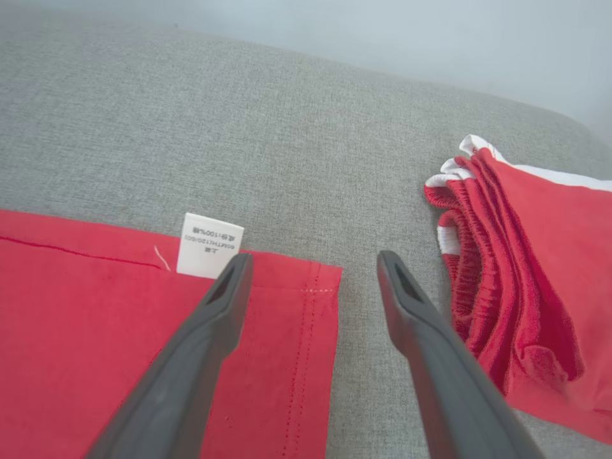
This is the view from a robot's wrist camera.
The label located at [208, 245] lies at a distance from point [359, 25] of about 0.343 metres.
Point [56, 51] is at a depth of 0.225 metres.
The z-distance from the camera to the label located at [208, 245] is 0.146 metres.
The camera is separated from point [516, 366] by 0.127 metres.
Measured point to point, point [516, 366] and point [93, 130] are 0.256 metres apart.
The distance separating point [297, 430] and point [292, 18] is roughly 0.405 metres.
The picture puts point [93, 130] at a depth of 0.194 metres.
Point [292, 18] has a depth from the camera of 0.370 metres.
